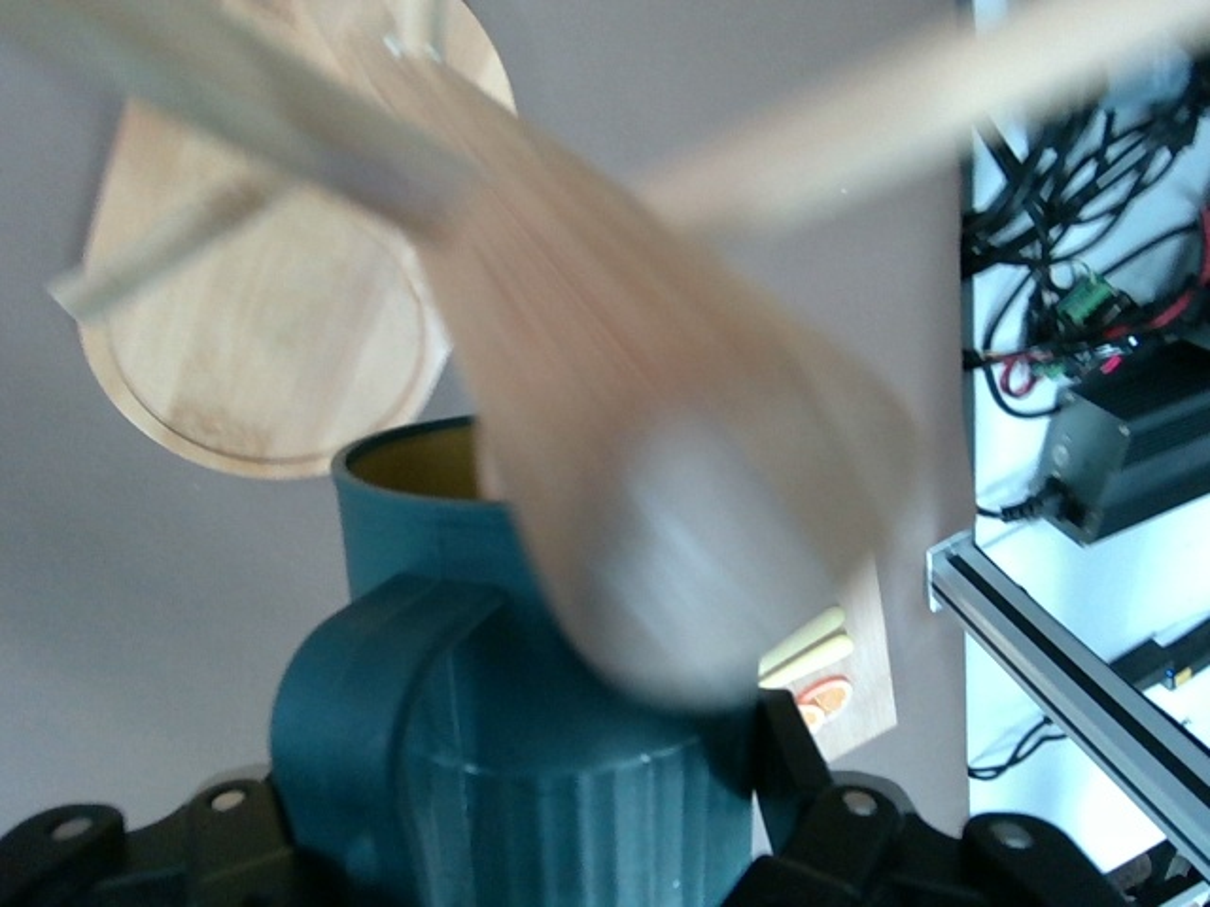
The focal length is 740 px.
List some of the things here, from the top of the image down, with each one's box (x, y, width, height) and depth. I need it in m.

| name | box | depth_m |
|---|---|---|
| round wooden cutting board | [81, 0, 431, 478] | 0.306 |
| wooden spoon | [0, 0, 915, 707] | 0.097 |
| black power supply box | [1032, 342, 178, 202] | 0.496 |

